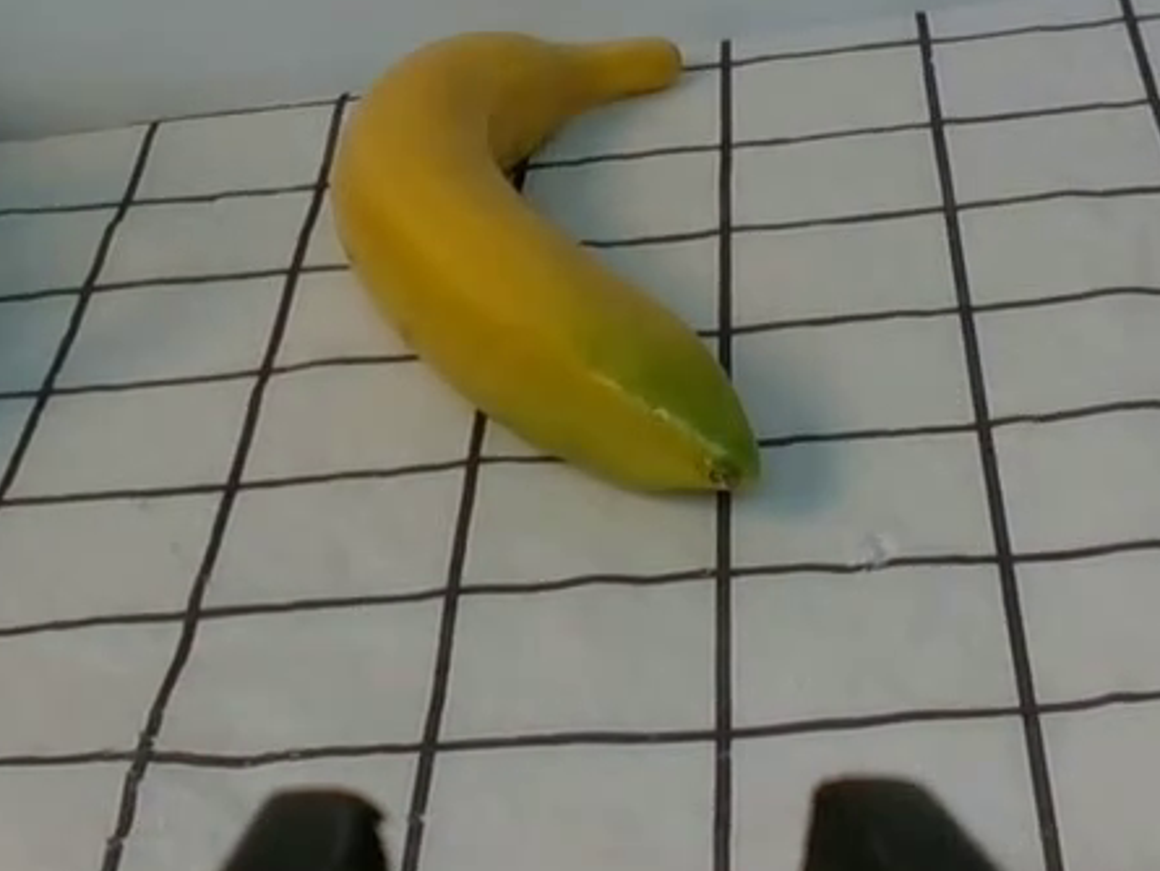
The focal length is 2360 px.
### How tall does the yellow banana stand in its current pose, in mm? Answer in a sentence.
It's 33 millimetres tall.

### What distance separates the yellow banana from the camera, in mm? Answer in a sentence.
The depth is 421 millimetres.

